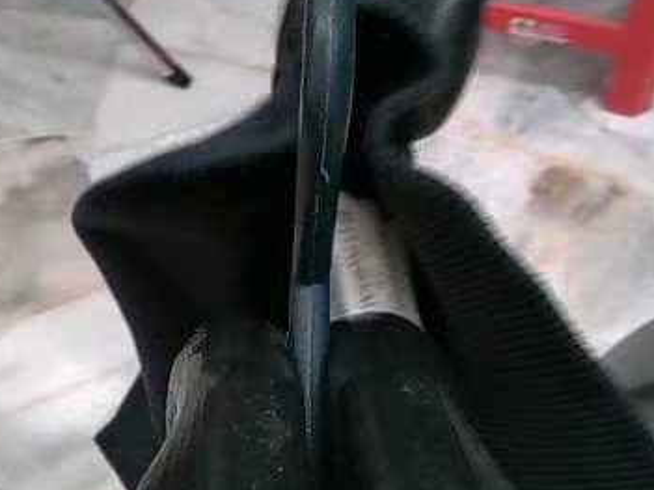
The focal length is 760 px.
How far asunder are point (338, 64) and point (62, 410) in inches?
35.43

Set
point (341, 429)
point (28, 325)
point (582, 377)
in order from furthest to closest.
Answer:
point (28, 325) > point (582, 377) > point (341, 429)

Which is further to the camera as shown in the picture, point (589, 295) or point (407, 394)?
point (589, 295)

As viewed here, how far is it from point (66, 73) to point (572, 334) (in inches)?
46.61

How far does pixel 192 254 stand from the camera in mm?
110

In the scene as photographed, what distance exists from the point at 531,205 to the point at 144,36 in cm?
59.3

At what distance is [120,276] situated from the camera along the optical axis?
11.9 cm

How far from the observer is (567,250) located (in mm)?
986

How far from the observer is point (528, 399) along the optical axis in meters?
0.095

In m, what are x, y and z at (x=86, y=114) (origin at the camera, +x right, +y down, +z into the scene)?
(-0.361, -0.196, 1.117)

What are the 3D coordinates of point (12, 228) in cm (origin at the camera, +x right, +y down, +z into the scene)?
(-44.2, -2.4, 102.4)

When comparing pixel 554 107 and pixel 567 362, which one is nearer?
pixel 567 362

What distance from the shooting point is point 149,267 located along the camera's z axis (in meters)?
0.115

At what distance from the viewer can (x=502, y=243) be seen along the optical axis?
0.093m

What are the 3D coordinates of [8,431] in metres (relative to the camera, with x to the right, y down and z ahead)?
(-0.394, 0.230, 0.883)

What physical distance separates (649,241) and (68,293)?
746mm

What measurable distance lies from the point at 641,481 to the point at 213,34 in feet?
3.877

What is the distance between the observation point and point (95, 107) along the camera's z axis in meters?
1.124

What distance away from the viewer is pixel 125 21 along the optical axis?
3.543ft

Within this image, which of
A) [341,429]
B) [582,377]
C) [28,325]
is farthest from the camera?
[28,325]

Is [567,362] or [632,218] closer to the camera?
[567,362]

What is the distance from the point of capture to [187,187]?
10.5cm

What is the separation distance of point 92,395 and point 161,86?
0.489 m
